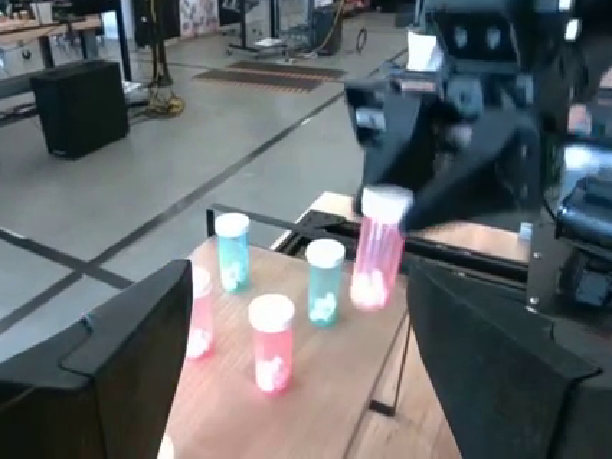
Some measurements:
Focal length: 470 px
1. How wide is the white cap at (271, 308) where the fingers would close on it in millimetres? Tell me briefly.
Approximately 27 mm.
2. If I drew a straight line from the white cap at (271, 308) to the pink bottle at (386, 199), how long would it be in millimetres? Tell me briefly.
approx 96 mm
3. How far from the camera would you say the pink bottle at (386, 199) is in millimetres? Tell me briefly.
About 230 mm.
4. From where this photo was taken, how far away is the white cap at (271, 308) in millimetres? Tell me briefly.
Roughly 275 mm.
